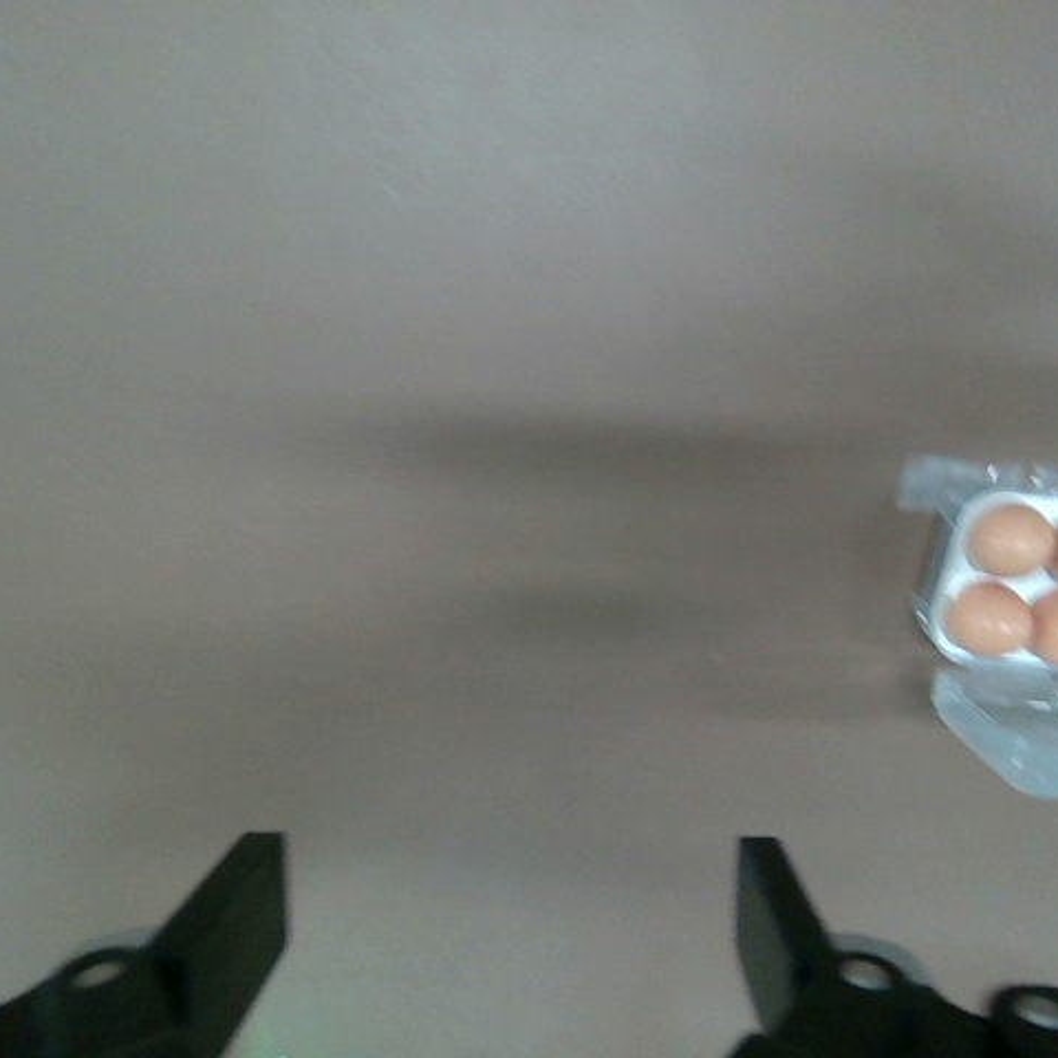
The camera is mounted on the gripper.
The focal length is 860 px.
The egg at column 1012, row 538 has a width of 4.5 centimetres.
